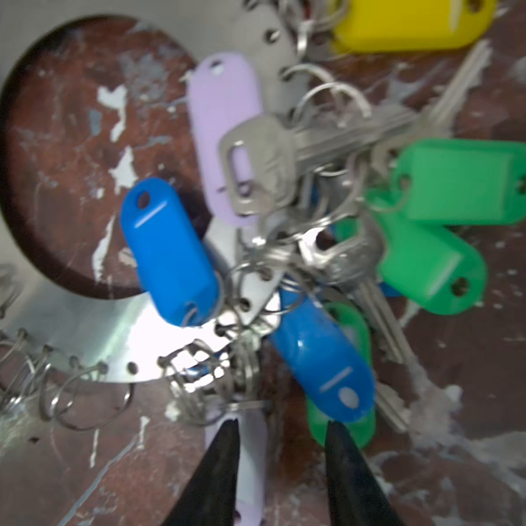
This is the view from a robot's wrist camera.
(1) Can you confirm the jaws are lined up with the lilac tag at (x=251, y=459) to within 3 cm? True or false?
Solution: True
